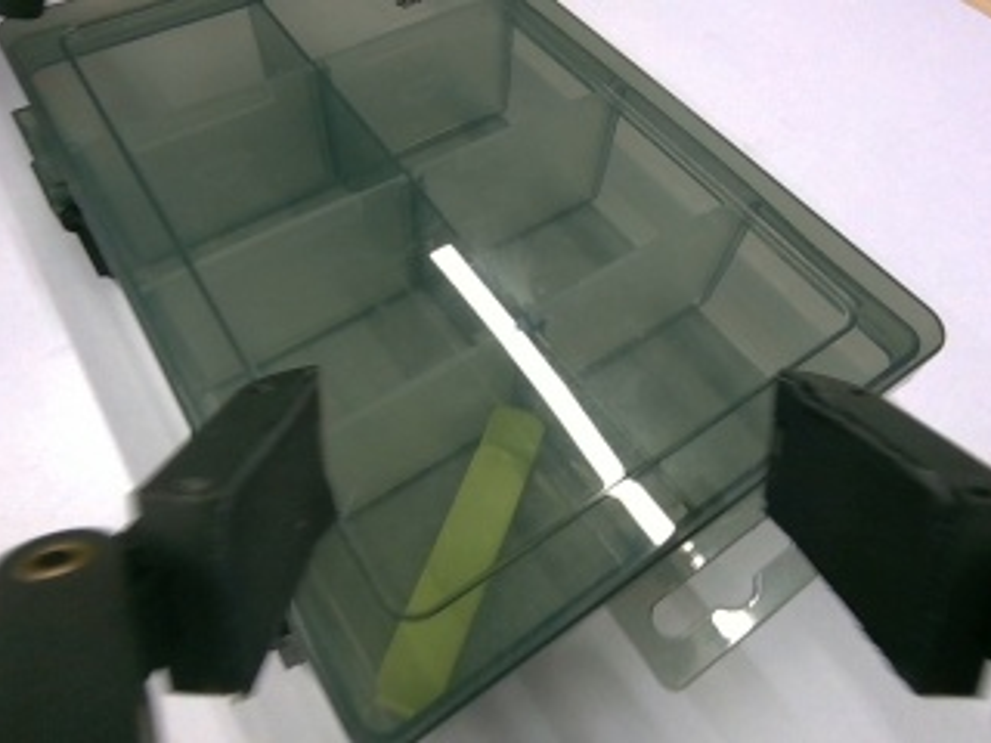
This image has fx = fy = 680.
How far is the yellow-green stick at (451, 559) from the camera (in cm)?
14.3
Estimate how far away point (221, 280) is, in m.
0.144
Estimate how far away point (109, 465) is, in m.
0.161
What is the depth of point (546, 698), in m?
0.139
